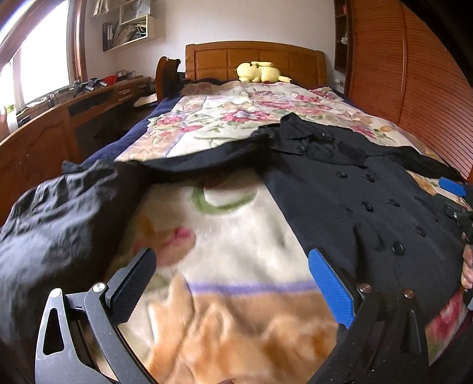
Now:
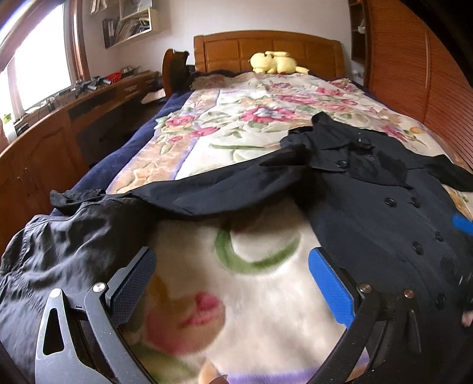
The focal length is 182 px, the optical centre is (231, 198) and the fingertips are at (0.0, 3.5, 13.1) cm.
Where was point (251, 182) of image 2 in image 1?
[220, 152]
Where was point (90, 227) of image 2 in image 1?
[102, 175]
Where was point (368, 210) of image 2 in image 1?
[317, 177]
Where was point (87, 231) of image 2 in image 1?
[100, 177]
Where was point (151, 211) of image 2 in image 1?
[146, 174]
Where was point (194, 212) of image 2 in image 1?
[177, 170]
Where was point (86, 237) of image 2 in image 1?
[98, 181]
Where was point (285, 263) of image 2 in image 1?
[243, 207]
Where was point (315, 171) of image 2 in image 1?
[273, 151]
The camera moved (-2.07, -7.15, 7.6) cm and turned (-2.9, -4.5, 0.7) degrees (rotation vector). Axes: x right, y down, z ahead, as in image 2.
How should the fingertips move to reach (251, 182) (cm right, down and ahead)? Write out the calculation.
Match in image 1: (220, 152)
Lens distortion: small
Without the rotation = (220, 152) rotated by (2.9, 4.5, -0.7) degrees = (234, 142)
Disparity in y = 142 - 182 = -40 px
Pixels from centre = 142 - 198 = -56 px
Depth = (focal length × move down - pixels from centre × move ahead) / disparity = (182 × (-7.15) - (-56) × 7.6) / (-40) = (-1301.3 - (-425.6)) / (-40) = -875.7 / (-40) = 21.9 cm
Right of the camera = (x - centre x) × depth / focal length = (251 - 231) × 21.9 / 182 = 2.4 cm
Down from the camera = (y - centre y) × depth / focal length = (182 - 198) × 21.9 / 182 = -1.9 cm
From the fingertips = (right, down, depth) - fingertips = (2.4, -1.9, 21.9) - (0.0, 3.5, 13.1) = (2.4, -5.4, 8.8) cm
Between the fingers? no
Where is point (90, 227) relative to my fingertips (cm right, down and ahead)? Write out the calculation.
Match in image 1: (102, 175)
Lens distortion: too large to triangulate
Depth by eye ≈ 14.4 cm
Right of the camera ≈ -14.4 cm
Down from the camera ≈ 3.0 cm
From the fingertips = (right, down, depth) - fingertips = (-14.4, 3.0, 14.4) - (0.0, 3.5, 13.1) = (-14.4, -0.5, 1.3) cm
Between the fingers? no
